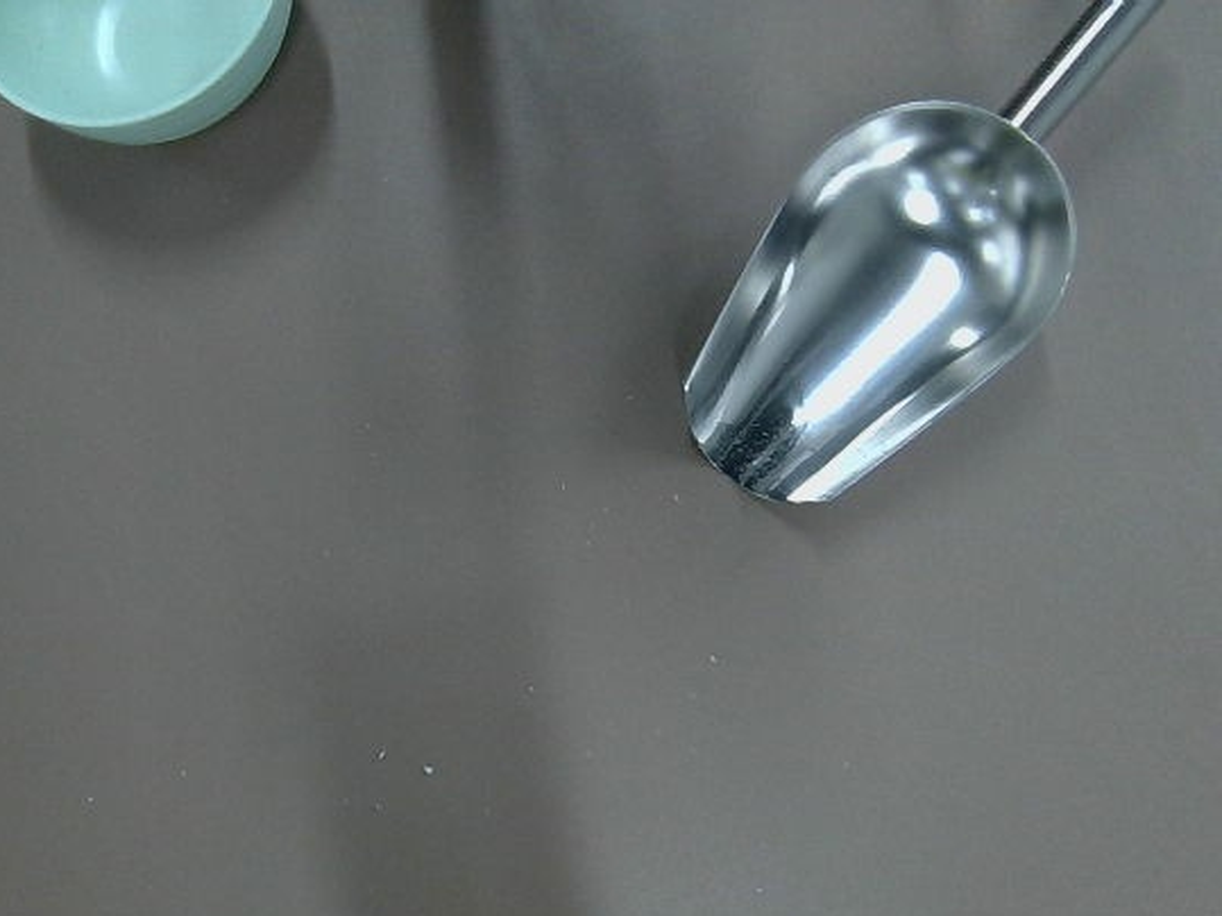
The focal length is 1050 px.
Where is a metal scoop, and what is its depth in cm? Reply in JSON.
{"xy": [912, 261], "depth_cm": 37.6}
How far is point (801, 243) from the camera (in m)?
0.376
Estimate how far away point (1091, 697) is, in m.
0.379
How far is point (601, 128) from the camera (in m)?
0.419
